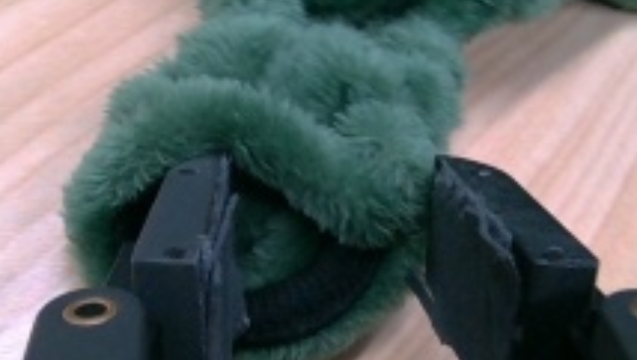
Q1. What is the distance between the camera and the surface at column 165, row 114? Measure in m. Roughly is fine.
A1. 0.09 m

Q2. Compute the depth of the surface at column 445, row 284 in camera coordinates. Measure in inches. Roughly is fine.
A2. 4 in

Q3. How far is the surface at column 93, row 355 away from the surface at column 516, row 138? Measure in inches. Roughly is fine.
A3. 5 in

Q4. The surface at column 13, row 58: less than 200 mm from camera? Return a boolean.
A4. true

